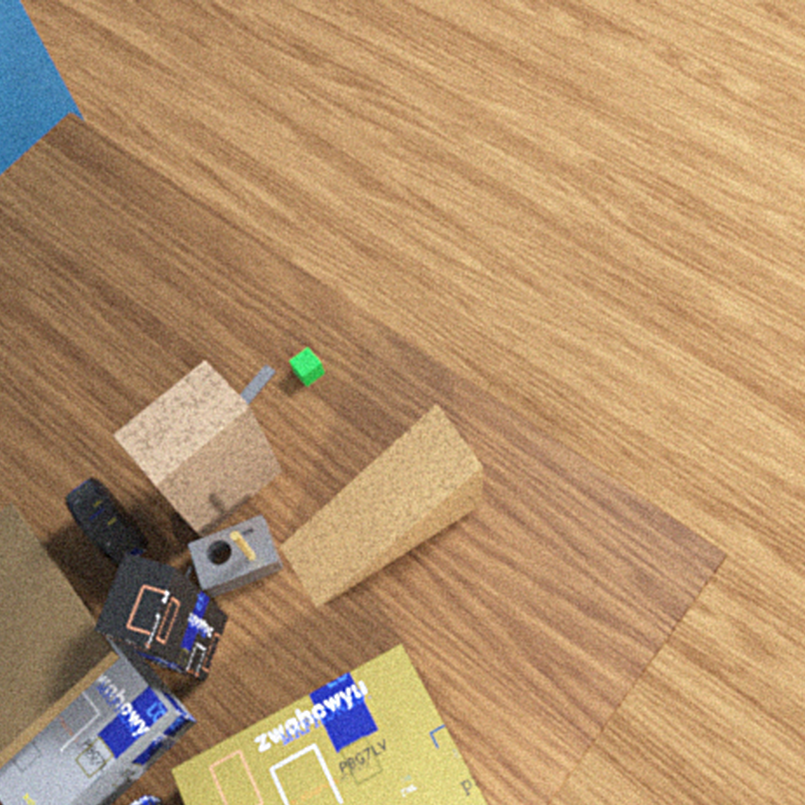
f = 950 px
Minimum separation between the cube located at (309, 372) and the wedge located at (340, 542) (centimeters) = 13
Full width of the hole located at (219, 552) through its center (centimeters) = 2
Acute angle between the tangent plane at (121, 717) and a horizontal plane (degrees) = 0
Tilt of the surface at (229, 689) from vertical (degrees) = 90
